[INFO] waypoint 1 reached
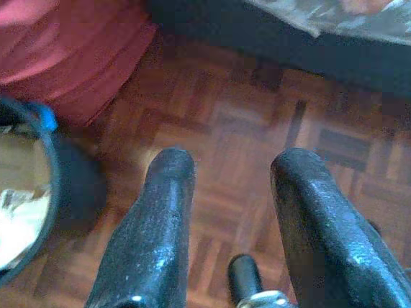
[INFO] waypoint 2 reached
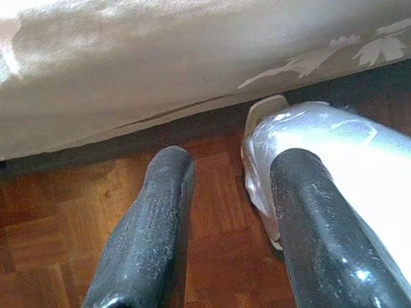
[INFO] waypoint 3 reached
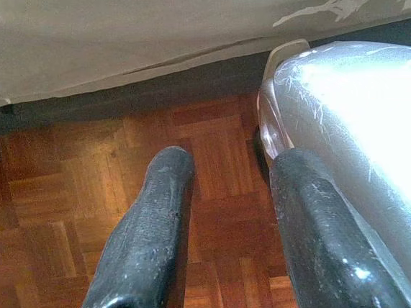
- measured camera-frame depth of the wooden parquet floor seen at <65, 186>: 66 centimeters
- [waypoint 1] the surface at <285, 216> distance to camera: 9 centimeters
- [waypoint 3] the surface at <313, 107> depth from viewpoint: 12 centimeters
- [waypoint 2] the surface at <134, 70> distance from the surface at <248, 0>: 7 centimeters
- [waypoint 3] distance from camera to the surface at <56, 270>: 69 centimeters
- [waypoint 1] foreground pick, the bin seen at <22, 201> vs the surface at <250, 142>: the bin seen at <22, 201>
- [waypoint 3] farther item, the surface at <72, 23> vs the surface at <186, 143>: the surface at <186, 143>
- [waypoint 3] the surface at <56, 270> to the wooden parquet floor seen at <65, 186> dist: 21 centimeters
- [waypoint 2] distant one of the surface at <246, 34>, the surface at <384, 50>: the surface at <384, 50>
